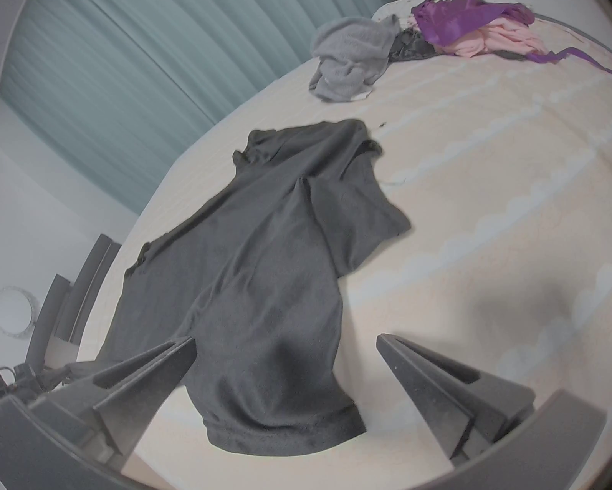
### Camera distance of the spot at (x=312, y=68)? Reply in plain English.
Measured from the camera, the spot at (x=312, y=68) is 614 mm away.

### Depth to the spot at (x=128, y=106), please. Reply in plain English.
Looking through the camera, the spot at (x=128, y=106) is about 1004 mm away.

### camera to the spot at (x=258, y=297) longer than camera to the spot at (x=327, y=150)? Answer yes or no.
no

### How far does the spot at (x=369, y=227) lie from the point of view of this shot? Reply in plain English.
The scene depth at the spot at (x=369, y=227) is 146 mm.

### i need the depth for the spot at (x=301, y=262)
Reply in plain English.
Along the camera's viewing axis, the spot at (x=301, y=262) is 155 mm out.

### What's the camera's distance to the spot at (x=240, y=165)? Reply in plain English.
Measured from the camera, the spot at (x=240, y=165) is 325 mm away.

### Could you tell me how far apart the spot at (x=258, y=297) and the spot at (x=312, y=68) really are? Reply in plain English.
Between the spot at (x=258, y=297) and the spot at (x=312, y=68), the distance is 859 mm.

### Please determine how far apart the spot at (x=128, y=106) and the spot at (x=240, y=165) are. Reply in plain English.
The distance from the spot at (x=128, y=106) to the spot at (x=240, y=165) is 1762 mm.

